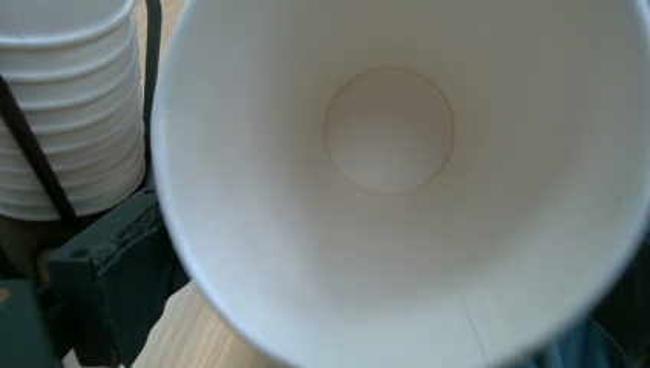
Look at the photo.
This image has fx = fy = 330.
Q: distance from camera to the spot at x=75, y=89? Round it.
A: About 0.13 m.
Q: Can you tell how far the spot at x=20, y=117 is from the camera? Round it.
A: Estimated at 0.12 m.
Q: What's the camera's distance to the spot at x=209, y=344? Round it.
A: Roughly 0.19 m from the viewpoint.
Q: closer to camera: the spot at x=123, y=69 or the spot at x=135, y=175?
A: The nearer one is the spot at x=123, y=69.
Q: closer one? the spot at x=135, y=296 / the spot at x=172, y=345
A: The spot at x=135, y=296 sits closer.
